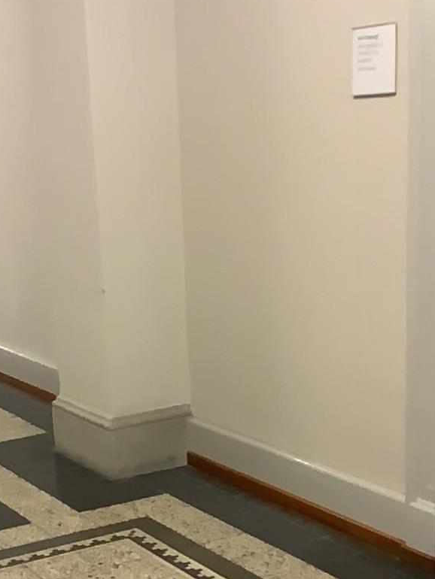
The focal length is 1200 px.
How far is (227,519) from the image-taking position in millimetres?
4420

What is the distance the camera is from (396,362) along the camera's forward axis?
4018mm

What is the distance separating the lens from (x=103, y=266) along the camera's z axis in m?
4.88

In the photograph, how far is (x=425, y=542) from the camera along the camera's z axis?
3949mm

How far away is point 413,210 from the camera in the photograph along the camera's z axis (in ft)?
12.5

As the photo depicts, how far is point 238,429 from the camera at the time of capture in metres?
4.91

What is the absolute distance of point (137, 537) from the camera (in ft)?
14.1

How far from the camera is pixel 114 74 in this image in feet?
16.1
